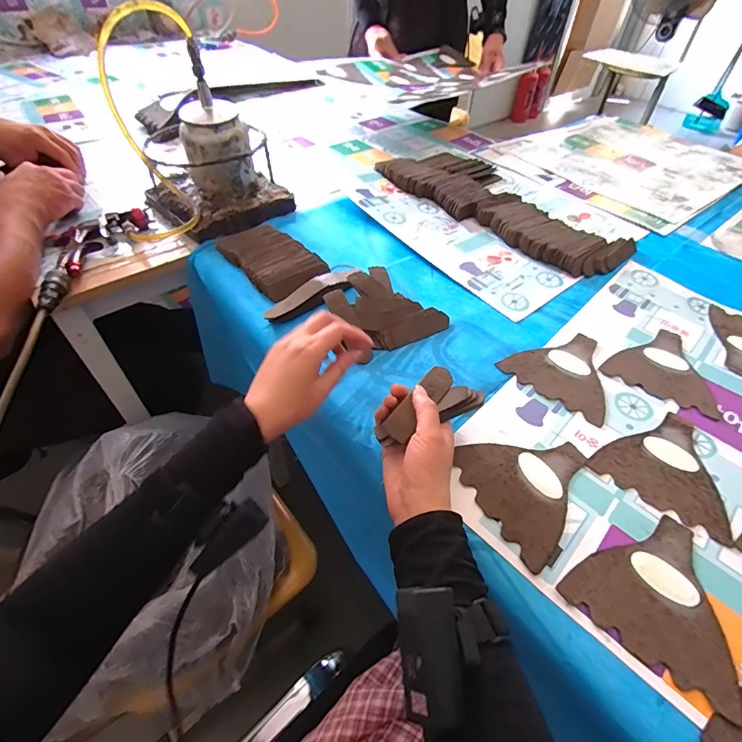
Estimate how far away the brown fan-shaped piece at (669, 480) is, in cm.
40.7
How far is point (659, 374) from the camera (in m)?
0.497
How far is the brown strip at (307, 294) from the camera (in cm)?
55.2
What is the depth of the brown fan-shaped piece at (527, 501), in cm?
38.7
